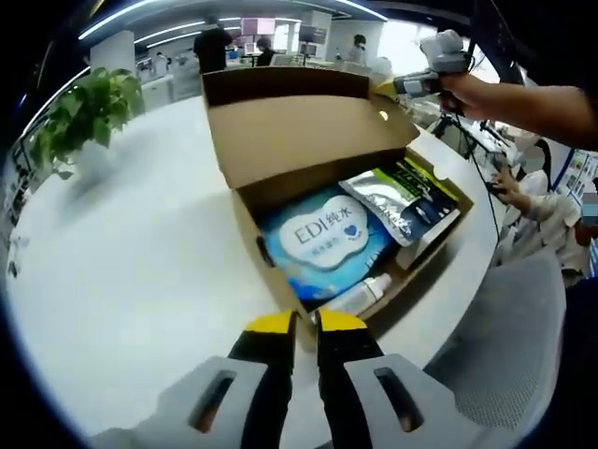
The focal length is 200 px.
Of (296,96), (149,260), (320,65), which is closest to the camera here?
(149,260)

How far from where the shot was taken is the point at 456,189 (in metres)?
0.238

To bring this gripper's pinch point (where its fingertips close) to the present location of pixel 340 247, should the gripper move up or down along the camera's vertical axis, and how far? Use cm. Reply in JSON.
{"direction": "up", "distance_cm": 2.4}

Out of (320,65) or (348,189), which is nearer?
(348,189)

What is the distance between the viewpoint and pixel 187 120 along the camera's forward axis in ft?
1.663

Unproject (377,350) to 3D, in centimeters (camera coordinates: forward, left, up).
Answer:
(6.1, -2.7, -4.9)

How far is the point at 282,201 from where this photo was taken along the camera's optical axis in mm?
228

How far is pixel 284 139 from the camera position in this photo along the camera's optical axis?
0.213m

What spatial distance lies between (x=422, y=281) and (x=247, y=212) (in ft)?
0.791

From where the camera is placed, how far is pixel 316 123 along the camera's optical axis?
23.8cm

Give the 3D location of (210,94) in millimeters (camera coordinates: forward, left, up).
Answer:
(189, 121, 162)

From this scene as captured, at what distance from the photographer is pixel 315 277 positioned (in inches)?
7.74

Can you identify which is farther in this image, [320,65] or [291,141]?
[320,65]

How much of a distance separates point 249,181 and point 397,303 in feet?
0.724

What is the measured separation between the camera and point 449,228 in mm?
220

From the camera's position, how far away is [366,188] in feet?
0.791

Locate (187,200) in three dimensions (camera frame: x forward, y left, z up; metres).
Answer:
(0.281, 0.195, 0.037)

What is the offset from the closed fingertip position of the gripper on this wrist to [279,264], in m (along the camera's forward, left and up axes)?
(0.074, 0.025, 0.008)

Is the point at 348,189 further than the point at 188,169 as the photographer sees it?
No

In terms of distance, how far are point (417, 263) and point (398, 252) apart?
0.032 meters

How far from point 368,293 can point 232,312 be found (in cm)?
14.6

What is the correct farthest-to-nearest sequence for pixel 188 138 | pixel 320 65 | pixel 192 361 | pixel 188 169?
1. pixel 320 65
2. pixel 188 138
3. pixel 188 169
4. pixel 192 361

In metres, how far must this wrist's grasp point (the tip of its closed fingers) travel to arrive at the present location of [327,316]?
0.034

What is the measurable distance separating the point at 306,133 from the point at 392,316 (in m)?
0.246

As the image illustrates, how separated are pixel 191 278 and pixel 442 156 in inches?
29.23

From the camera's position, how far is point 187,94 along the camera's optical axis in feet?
6.770

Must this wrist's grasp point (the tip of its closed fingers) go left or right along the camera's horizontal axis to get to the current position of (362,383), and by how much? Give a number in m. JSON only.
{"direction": "right", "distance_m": 0.020}
